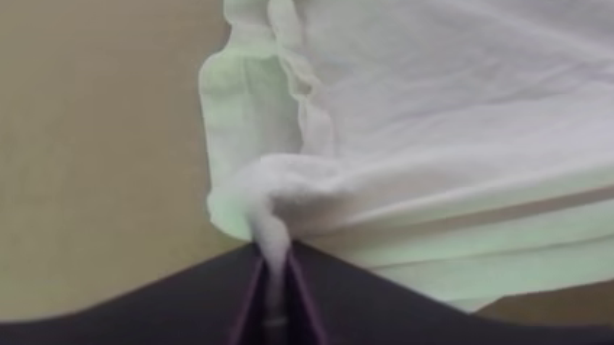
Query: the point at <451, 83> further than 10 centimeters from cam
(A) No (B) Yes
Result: (B) Yes
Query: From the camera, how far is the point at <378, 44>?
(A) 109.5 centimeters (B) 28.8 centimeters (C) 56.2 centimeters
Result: (B) 28.8 centimeters
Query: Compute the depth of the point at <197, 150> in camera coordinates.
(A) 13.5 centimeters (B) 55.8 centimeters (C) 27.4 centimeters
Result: (C) 27.4 centimeters
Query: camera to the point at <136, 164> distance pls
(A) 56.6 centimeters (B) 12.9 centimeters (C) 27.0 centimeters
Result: (C) 27.0 centimeters
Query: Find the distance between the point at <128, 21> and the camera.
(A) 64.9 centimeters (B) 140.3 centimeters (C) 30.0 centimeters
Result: (C) 30.0 centimeters
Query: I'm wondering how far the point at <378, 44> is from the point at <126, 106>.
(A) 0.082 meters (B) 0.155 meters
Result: (B) 0.155 meters
